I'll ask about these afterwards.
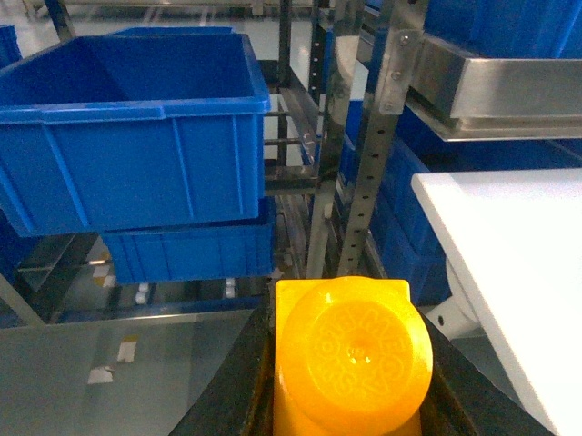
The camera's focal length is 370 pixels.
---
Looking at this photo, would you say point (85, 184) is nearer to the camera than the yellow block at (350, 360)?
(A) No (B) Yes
A

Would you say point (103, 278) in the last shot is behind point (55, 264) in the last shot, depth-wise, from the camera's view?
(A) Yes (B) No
A

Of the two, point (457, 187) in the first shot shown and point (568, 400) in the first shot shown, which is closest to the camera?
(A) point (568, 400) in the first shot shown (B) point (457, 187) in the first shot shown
A

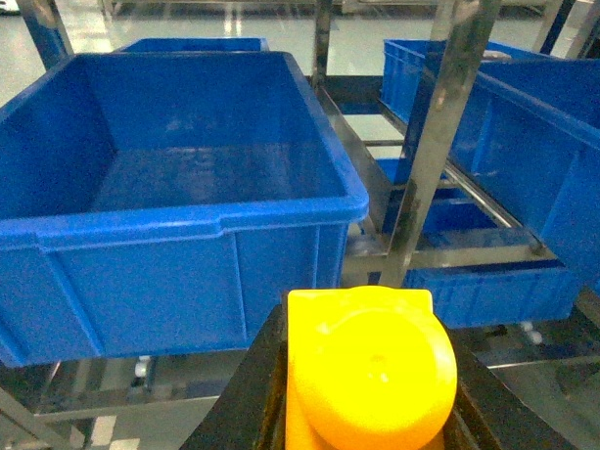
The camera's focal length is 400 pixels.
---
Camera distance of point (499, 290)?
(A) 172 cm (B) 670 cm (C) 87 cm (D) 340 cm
C

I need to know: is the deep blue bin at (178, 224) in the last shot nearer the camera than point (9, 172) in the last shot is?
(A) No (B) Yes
B

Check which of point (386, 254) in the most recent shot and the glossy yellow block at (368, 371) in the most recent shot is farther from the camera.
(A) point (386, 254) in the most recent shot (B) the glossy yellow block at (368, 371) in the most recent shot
A

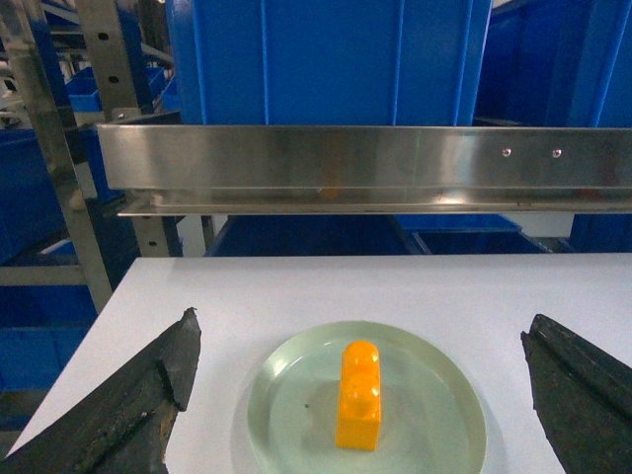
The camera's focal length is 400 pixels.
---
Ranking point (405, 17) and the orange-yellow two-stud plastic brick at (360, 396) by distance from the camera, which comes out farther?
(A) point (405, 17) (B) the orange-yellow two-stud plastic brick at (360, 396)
A

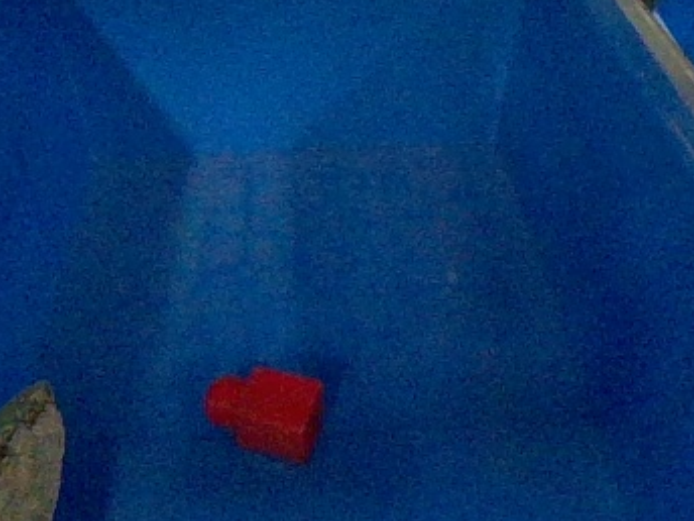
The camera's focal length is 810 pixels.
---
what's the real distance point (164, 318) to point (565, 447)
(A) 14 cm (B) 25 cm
B

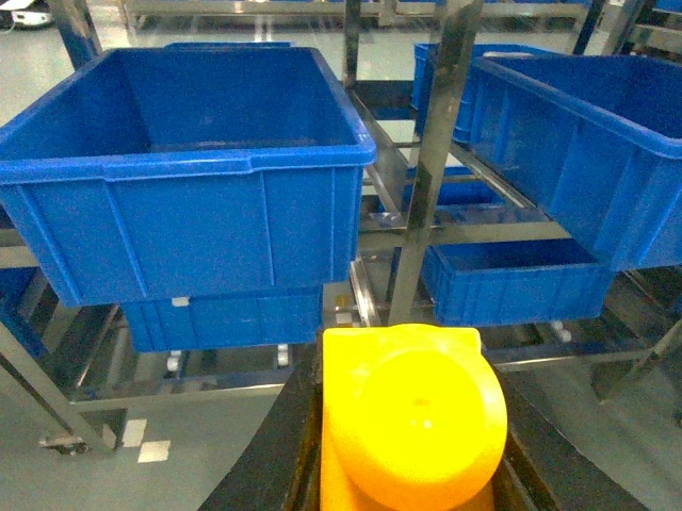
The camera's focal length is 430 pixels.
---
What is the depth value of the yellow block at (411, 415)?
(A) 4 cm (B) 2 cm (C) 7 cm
C

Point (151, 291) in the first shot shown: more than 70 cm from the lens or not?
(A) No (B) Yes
B

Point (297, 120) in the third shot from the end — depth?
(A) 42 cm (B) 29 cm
A

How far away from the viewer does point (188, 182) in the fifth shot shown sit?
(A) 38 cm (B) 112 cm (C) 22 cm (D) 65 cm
A

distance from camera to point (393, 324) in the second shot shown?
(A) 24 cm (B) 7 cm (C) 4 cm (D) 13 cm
B

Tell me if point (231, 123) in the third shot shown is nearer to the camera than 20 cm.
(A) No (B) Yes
A

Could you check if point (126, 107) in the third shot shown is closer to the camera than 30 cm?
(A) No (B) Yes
A

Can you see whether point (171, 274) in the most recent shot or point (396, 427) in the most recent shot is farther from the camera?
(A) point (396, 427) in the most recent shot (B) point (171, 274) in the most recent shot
B

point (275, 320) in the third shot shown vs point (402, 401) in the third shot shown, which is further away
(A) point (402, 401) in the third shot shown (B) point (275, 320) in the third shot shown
B

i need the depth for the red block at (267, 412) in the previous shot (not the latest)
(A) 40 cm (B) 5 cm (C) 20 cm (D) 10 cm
A

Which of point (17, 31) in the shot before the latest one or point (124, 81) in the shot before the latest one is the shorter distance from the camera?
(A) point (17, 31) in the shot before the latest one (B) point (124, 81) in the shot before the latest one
A

